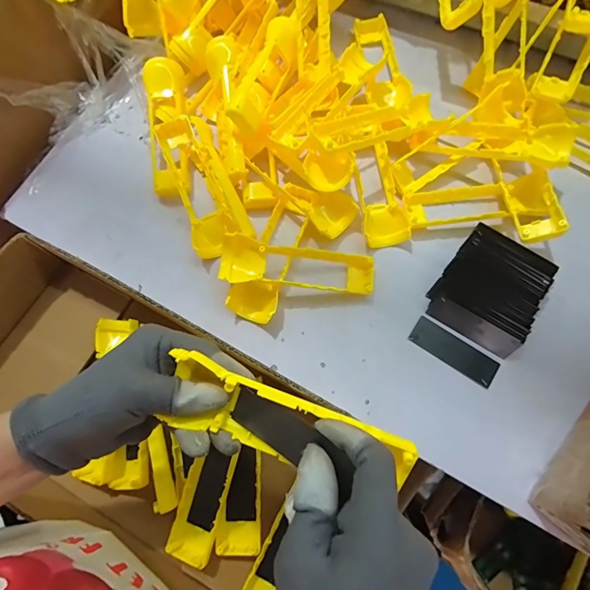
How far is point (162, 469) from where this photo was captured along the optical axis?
1.150ft

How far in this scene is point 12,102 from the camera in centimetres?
41.6

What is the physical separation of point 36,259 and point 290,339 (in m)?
0.300

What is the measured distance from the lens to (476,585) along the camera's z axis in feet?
1.446

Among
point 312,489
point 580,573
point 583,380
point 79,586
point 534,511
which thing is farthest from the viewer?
point 580,573

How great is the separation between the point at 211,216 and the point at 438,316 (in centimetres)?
27.7

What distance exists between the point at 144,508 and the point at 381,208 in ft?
1.361

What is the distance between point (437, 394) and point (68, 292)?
1.438 ft

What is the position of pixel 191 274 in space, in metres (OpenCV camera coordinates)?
(-0.120, -0.024, 0.417)

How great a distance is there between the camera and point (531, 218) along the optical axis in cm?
39.2

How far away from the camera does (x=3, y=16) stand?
1.257ft

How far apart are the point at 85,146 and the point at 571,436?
646mm

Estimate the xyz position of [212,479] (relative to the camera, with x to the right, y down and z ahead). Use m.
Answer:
(-0.084, 0.187, 0.367)

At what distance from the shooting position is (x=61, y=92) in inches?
17.99

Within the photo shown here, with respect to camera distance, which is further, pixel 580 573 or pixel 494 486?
pixel 580 573

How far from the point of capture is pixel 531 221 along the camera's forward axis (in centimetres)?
39.1

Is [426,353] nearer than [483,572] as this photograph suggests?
Yes

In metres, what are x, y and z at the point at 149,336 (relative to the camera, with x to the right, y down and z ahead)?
(-0.099, 0.028, 0.245)

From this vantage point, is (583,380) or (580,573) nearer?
(583,380)

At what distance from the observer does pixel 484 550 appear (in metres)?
0.502

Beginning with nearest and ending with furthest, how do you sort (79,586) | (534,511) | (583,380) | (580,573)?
(79,586) < (534,511) < (583,380) < (580,573)

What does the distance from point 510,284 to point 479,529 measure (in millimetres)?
368

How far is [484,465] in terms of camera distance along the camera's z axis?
352mm
